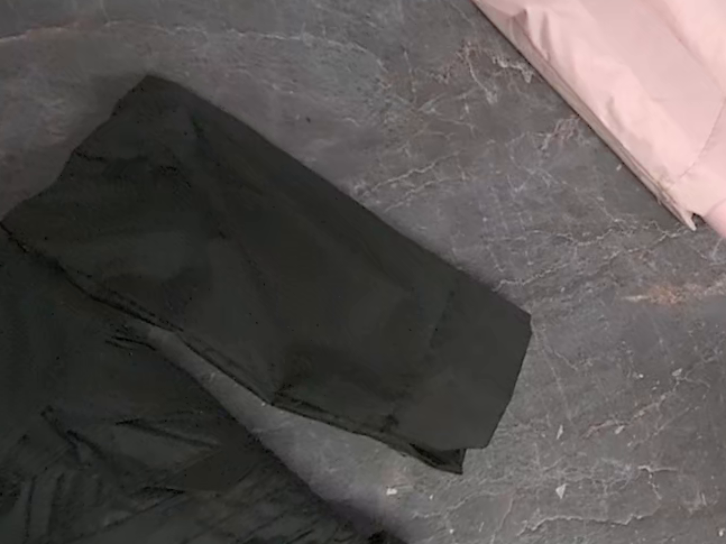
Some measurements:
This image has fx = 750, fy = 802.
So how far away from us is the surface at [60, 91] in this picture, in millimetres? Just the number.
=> 305
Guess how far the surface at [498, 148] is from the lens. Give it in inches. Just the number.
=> 14.0
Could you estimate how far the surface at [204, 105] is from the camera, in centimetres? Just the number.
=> 30.5
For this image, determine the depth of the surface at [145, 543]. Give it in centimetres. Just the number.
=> 24.2
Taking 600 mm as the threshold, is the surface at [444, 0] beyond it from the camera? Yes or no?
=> No.
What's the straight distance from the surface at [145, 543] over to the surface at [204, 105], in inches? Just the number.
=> 5.6
